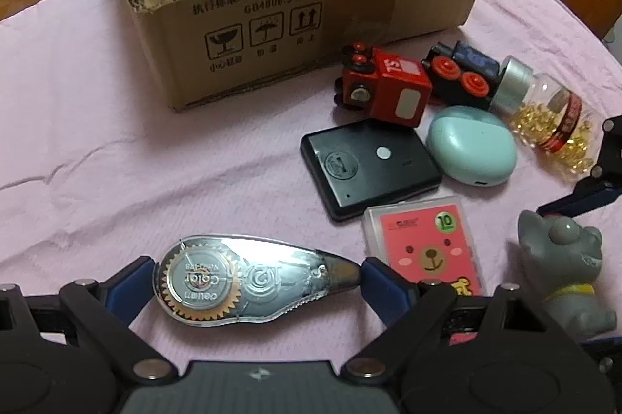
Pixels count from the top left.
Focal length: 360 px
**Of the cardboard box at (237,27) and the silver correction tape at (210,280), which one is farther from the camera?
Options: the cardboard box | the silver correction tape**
the cardboard box

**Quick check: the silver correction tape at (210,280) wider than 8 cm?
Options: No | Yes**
No

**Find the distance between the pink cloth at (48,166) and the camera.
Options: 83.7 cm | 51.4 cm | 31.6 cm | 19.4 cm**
19.4 cm

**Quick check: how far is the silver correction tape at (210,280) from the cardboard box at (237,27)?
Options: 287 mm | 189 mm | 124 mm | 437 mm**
124 mm

